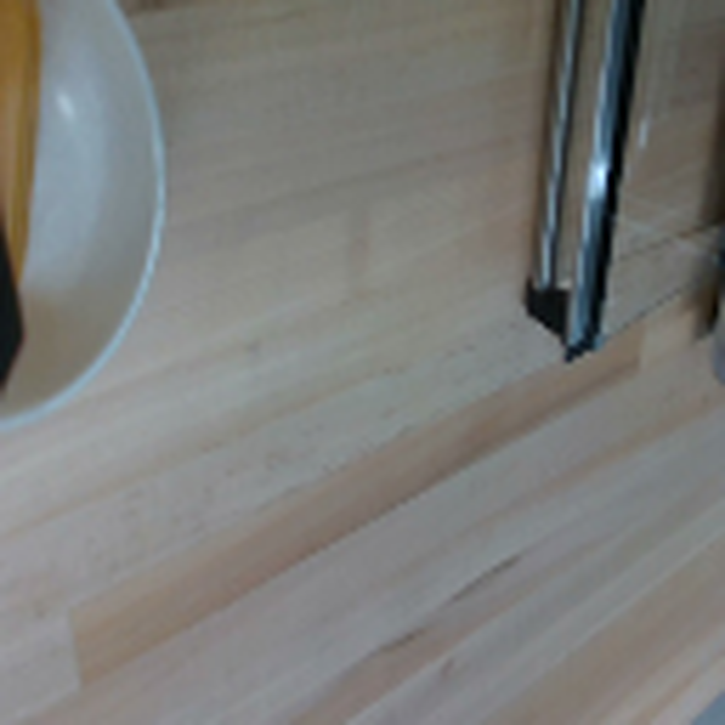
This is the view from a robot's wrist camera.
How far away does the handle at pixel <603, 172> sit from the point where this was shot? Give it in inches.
15.1 in
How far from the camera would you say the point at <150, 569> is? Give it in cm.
34.5 cm
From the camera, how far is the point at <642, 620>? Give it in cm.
62.9 cm
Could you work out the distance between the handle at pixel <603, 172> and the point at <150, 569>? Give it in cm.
28.3 cm
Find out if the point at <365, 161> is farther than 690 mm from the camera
no
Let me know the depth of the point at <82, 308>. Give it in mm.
271 mm
